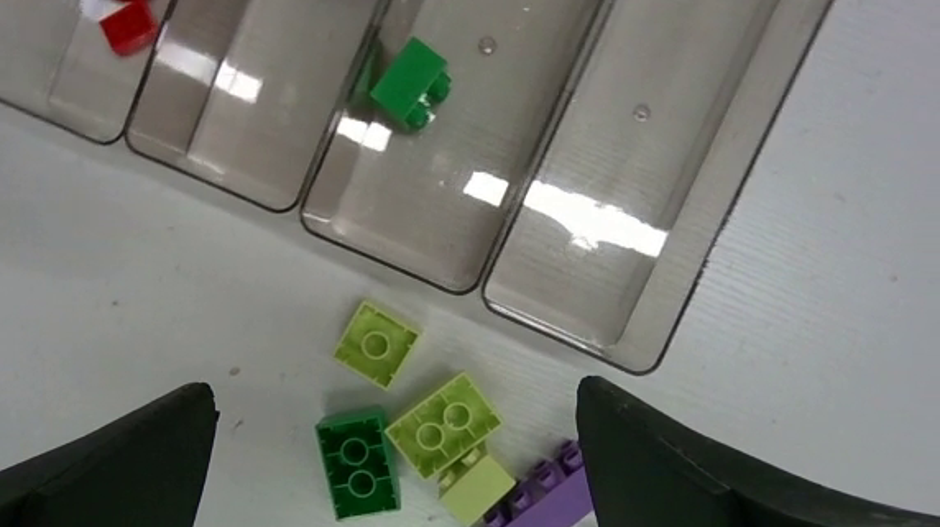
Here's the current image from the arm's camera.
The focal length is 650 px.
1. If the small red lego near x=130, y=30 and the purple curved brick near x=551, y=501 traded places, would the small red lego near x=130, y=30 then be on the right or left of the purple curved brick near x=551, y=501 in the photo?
right
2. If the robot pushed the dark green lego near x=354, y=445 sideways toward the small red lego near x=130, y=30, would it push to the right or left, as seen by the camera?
left
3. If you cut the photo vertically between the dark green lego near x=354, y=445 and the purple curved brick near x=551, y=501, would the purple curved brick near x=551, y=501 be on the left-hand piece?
no
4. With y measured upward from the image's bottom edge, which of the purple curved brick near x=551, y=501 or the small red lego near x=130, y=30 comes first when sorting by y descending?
the small red lego
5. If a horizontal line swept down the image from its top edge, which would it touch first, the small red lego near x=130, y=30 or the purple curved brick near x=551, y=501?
the small red lego
